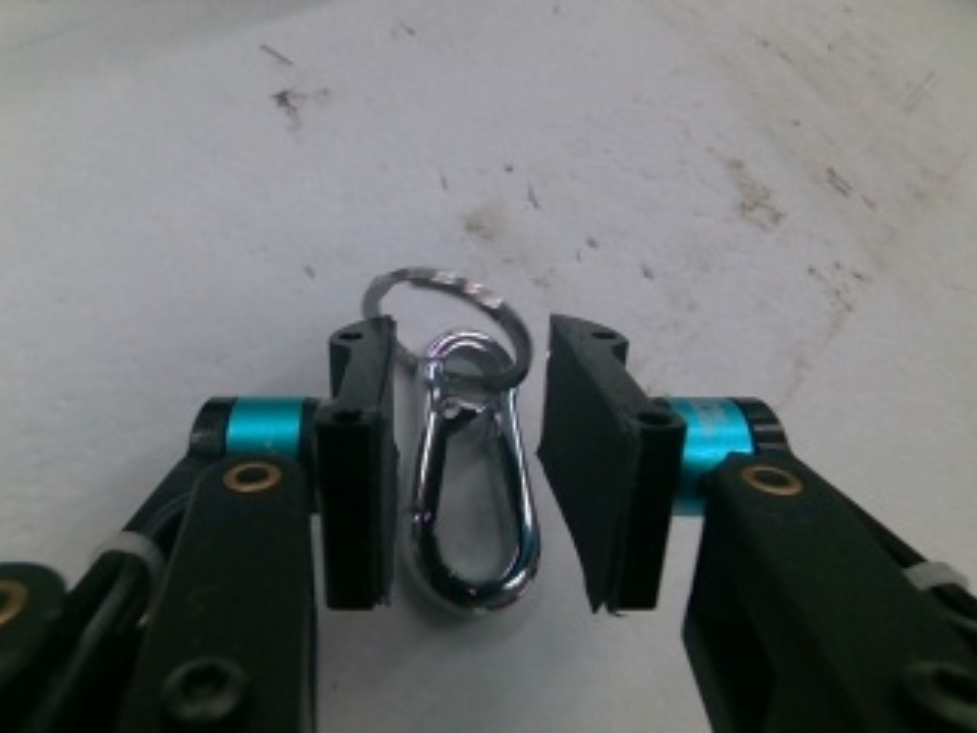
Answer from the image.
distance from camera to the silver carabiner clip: 0.106 m
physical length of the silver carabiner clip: 0.048 m
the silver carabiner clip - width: 0.018 m
